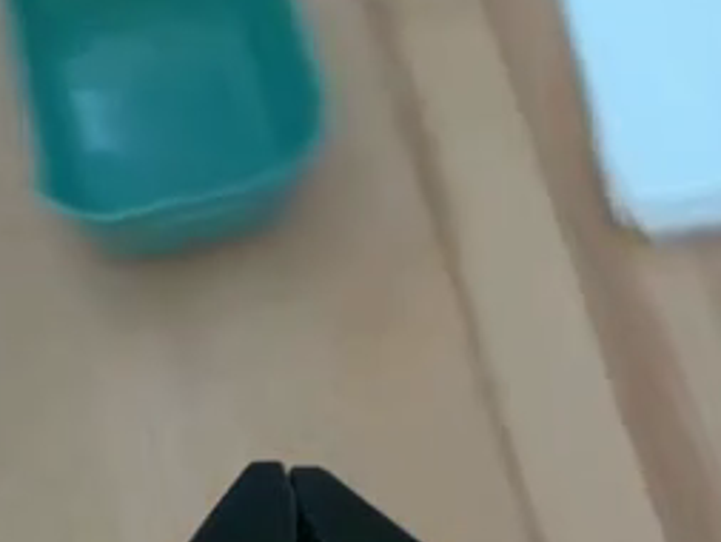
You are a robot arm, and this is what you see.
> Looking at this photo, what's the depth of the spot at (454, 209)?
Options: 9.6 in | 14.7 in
14.7 in
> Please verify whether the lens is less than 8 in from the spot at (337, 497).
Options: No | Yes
Yes
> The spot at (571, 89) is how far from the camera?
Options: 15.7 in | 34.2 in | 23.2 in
15.7 in
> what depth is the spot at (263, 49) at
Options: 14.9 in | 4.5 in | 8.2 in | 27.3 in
14.9 in
